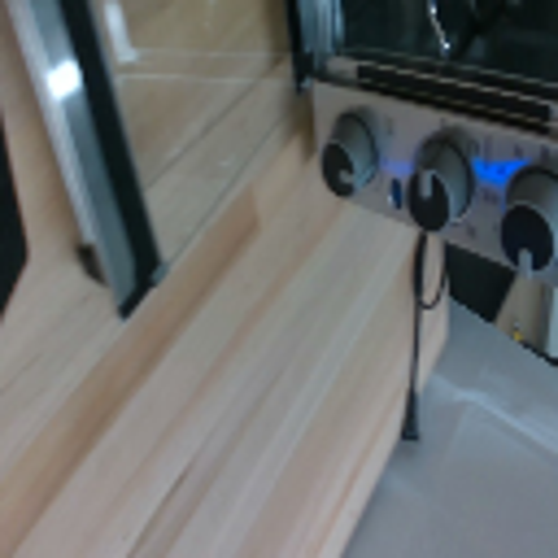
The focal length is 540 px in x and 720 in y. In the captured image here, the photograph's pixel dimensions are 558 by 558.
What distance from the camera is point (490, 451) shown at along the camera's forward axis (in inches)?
29.11

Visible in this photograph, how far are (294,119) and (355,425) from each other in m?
0.293

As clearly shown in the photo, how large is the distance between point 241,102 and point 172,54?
0.062 m

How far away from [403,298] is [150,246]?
15.97 inches

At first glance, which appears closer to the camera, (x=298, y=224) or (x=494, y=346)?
(x=298, y=224)

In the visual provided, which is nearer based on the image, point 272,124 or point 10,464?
point 10,464

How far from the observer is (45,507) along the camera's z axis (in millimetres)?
305

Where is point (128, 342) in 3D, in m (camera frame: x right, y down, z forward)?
(-0.092, 0.029, 0.327)

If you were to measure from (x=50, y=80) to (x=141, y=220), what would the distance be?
68 millimetres

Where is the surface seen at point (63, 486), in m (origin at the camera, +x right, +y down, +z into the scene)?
(-0.124, 0.089, 0.311)

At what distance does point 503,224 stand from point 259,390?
0.711 ft

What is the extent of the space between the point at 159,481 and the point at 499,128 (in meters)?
0.274

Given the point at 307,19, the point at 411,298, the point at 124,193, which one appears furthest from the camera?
the point at 411,298

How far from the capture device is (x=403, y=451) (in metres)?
0.747

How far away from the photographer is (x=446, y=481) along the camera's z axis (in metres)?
0.726

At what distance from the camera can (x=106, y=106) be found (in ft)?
0.840

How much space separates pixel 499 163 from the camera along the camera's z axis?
0.312m

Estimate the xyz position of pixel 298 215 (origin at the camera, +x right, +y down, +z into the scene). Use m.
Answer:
(0.015, -0.038, 0.436)

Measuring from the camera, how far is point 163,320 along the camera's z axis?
1.133 ft

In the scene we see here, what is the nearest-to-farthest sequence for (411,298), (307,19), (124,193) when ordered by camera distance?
1. (124,193)
2. (307,19)
3. (411,298)

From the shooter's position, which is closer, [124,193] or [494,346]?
[124,193]

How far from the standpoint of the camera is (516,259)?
0.309 metres

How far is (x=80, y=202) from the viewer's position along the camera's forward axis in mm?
255
